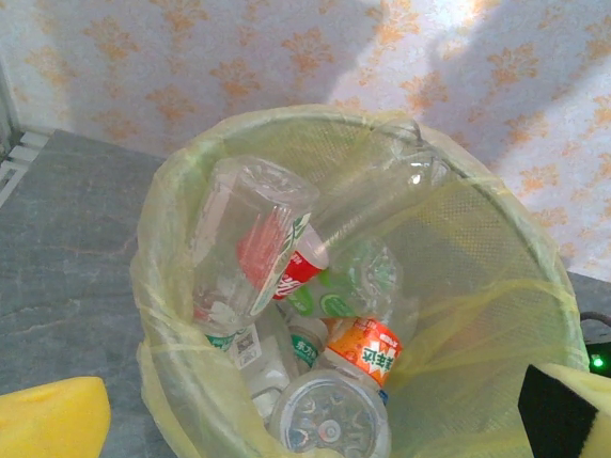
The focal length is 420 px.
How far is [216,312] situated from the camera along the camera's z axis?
0.278 metres

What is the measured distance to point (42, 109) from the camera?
55.4cm

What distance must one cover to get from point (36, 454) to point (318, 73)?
469 millimetres

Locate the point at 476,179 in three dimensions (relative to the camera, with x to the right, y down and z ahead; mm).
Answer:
(129, -37, 314)

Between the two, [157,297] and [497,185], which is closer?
[157,297]

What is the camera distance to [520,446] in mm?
234

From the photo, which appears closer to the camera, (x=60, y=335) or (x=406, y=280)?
(x=406, y=280)

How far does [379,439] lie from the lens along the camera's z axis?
0.217 m

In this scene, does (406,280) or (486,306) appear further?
(406,280)

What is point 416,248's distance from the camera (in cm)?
36.9

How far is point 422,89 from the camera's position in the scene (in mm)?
488

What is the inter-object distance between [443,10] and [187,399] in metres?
0.425

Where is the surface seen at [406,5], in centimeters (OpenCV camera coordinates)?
(10.1, -22.3, 41.7)

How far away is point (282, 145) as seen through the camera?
30.3 cm

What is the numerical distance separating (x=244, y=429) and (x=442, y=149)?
246mm

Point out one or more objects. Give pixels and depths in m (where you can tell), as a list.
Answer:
- patterned wall (291,49): 0.464 m
- orange label (363,350): 0.348 m
- red label (296,265)

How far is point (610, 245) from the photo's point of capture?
67.0cm

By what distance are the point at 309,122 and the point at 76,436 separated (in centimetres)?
25.5
